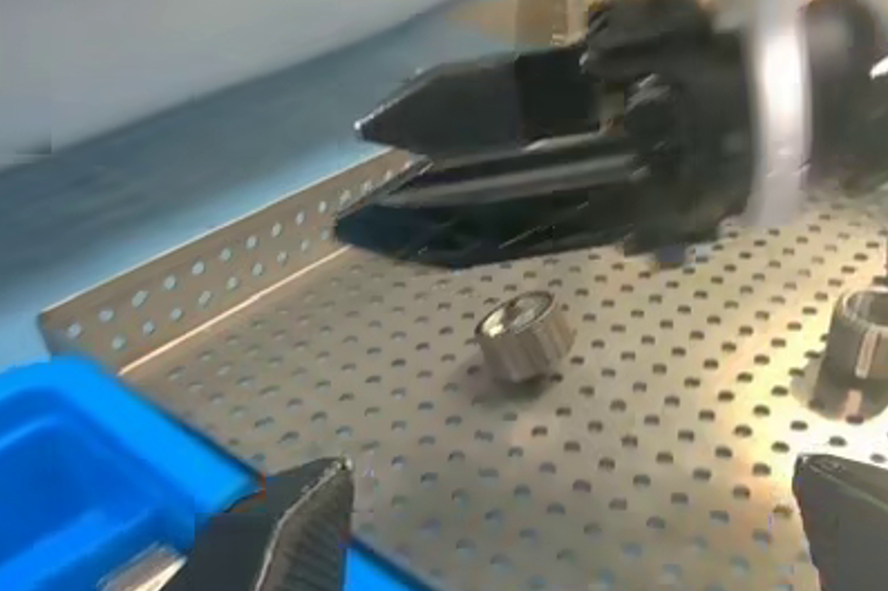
| the metal roller at (526,336) width, estimated | 3.4 cm |
| lens-to-metal roller at (526,336) distance | 33.6 cm |
